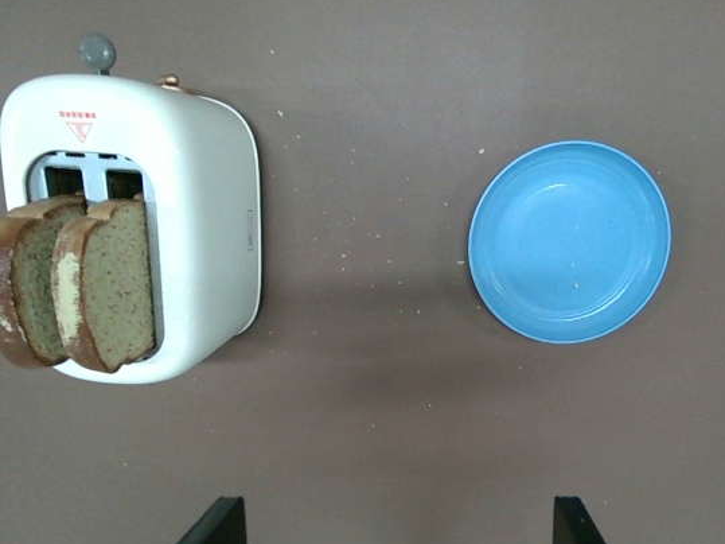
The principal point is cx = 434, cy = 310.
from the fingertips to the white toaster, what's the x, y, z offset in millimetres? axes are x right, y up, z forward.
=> -210, 178, 182
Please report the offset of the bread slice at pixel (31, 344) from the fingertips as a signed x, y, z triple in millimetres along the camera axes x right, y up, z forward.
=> -237, 42, 153
